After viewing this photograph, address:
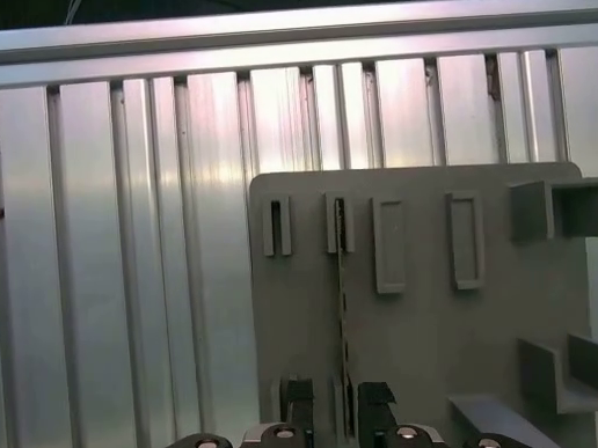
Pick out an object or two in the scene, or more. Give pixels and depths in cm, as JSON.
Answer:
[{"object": "grey holder plate", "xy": [435, 332], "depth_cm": 27.8}]

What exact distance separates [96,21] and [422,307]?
114.7 cm

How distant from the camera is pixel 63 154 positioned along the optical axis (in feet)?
0.95

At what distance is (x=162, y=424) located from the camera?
28.3 centimetres

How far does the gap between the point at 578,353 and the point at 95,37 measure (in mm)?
352

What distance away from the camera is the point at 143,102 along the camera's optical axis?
0.946 ft

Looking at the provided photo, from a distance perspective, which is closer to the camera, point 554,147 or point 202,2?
point 554,147

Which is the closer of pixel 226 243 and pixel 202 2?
pixel 226 243

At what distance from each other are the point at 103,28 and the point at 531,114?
276mm

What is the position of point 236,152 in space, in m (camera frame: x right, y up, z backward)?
(-0.039, 0.045, -0.288)

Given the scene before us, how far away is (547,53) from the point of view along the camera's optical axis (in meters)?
0.29

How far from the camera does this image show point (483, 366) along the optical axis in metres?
0.28

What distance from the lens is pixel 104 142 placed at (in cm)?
28.7

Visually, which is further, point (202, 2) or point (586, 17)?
point (202, 2)

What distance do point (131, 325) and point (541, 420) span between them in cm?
26.0

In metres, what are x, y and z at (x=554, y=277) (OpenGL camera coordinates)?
(0.158, -0.033, -0.280)

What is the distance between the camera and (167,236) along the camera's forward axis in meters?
0.29

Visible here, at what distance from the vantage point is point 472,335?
278mm
